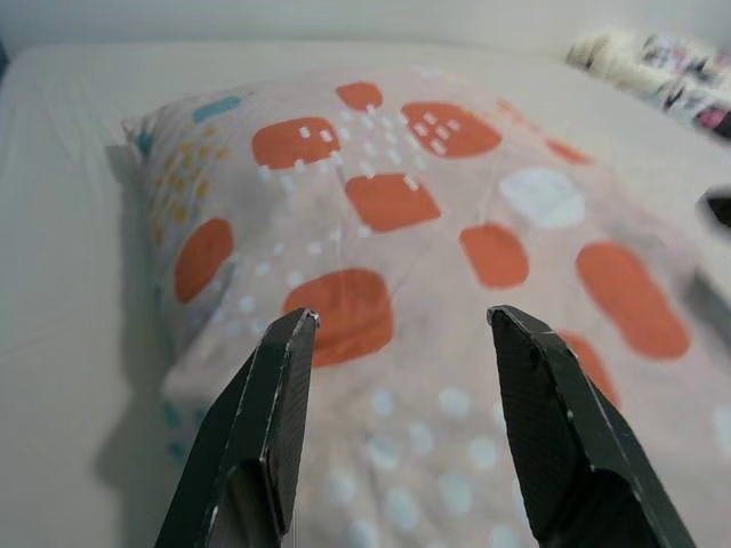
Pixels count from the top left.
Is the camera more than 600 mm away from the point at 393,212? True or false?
False
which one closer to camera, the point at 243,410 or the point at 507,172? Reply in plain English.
Of the point at 243,410 and the point at 507,172, the camera is closer to the point at 243,410.
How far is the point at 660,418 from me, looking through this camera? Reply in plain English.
Measured from the camera, the point at 660,418 is 219 mm away.
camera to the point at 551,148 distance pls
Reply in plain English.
Along the camera's viewing axis, the point at 551,148 is 367 mm out.
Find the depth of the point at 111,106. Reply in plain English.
The point at 111,106 sits 546 mm from the camera.
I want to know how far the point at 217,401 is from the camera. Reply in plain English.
The distance from the camera to the point at 217,401 comes out to 77 mm.
